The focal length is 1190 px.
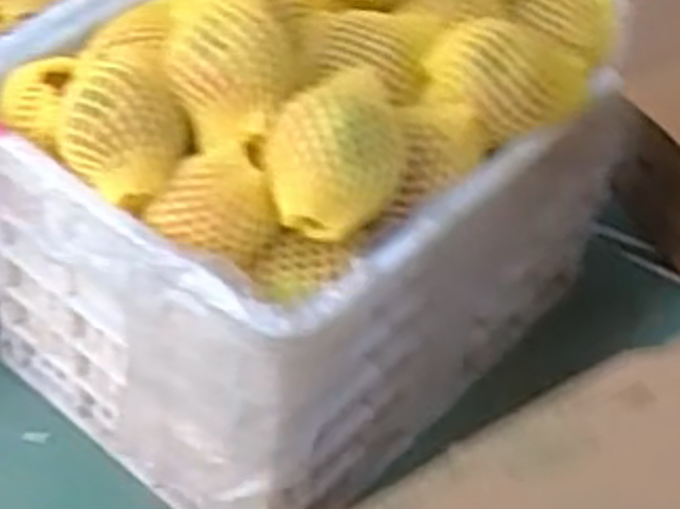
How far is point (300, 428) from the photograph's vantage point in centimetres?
81.7

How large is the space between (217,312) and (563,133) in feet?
0.987

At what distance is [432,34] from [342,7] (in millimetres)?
72

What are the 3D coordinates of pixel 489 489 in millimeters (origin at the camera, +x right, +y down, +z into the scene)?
(50, 79, 416)

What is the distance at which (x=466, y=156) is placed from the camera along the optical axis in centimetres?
84.2

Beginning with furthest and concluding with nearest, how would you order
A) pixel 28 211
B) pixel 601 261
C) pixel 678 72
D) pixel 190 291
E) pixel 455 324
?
1. pixel 601 261
2. pixel 455 324
3. pixel 28 211
4. pixel 190 291
5. pixel 678 72

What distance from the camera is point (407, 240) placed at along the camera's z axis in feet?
2.572

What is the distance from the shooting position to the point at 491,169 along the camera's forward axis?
0.838 m

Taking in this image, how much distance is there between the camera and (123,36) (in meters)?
0.856

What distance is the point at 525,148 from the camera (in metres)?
0.856

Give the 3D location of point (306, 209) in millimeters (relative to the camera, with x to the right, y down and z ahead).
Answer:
(-21, -29, 759)

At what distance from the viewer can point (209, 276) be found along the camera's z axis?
2.410 ft

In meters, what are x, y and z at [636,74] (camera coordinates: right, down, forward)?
(0.151, -0.093, 0.625)

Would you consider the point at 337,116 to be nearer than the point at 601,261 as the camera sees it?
Yes

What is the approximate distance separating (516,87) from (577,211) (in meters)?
0.219

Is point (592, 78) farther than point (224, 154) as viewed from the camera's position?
Yes

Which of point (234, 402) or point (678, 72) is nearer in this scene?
point (678, 72)

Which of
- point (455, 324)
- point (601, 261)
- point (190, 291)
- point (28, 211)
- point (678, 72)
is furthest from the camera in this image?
point (601, 261)

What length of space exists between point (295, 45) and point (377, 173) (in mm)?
133

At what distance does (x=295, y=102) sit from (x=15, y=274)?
290mm

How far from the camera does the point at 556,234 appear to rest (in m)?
1.030

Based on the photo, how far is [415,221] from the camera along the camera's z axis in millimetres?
794

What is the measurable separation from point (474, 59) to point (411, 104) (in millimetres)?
56
